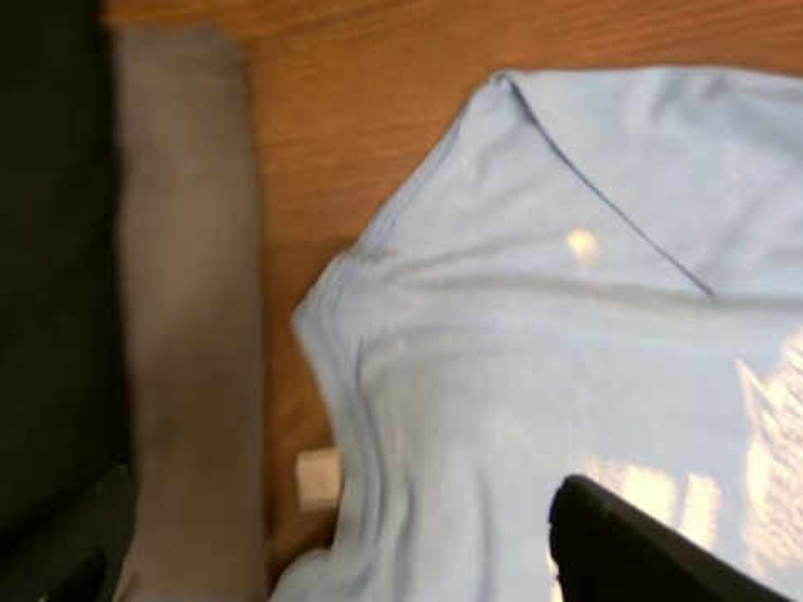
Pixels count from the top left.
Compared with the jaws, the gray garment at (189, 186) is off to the left.
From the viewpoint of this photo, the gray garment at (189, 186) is 9.9 inches away.
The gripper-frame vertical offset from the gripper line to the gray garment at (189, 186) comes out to 0.4 inches up.
